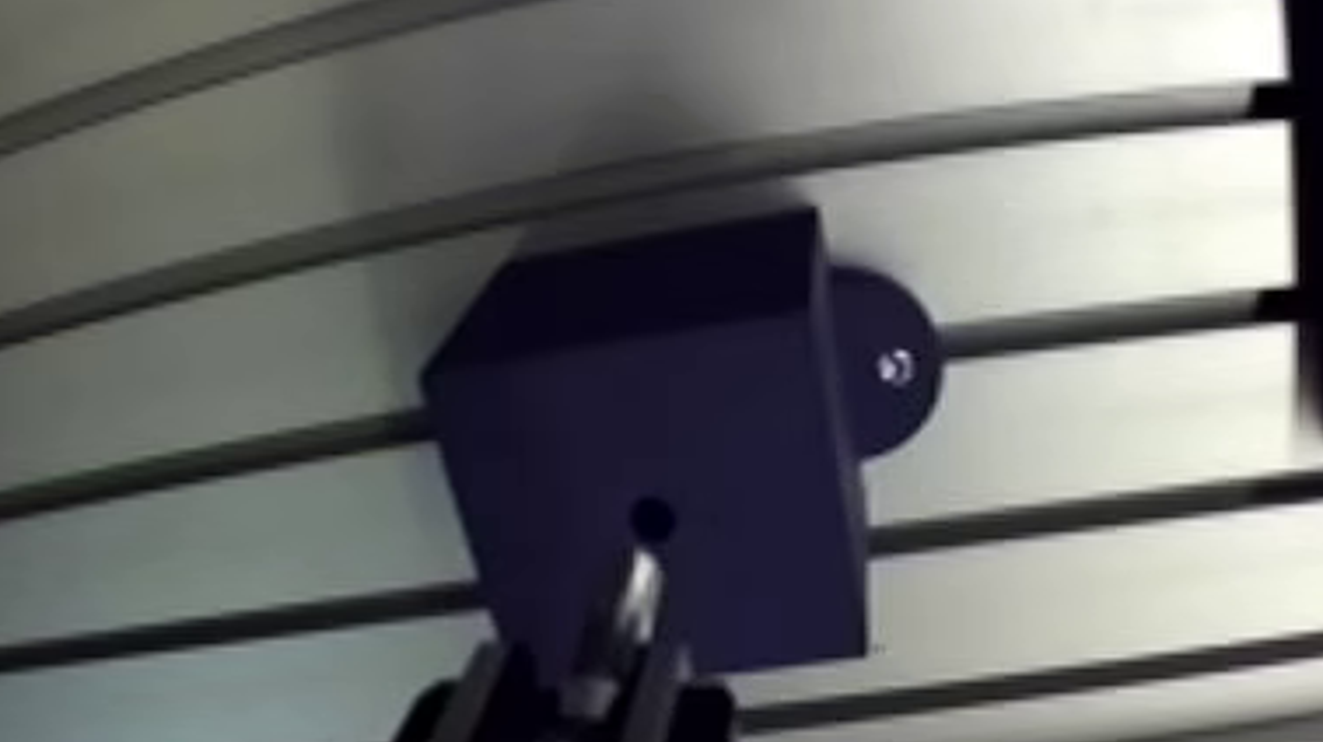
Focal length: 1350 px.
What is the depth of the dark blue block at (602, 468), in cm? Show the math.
Real size ≈ 7.6 cm
Edges: (455, 492), (845, 430)
Size in pixels = √((845 − 455)² + (492 − 430)²) = 395 px
Depth = focal length × real size ÷ size in pixels = 1350 × 7.6 ÷ 395 = 26.0 cm
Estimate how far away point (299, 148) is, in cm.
28.6
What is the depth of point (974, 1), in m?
0.27
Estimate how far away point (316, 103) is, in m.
0.28
